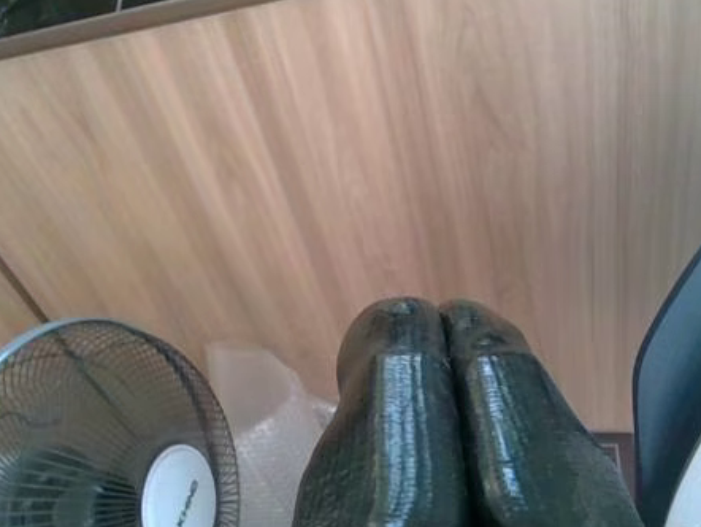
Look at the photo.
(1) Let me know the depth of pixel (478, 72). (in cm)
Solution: About 61.3 centimetres.
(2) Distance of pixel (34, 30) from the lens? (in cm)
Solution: About 68.7 centimetres.
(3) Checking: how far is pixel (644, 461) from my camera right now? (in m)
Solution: About 0.340 metres.
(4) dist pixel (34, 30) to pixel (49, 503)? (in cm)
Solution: About 46.2 centimetres.
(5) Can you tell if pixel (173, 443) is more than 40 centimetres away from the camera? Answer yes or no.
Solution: Yes.
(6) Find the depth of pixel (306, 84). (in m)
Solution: About 0.662 metres.
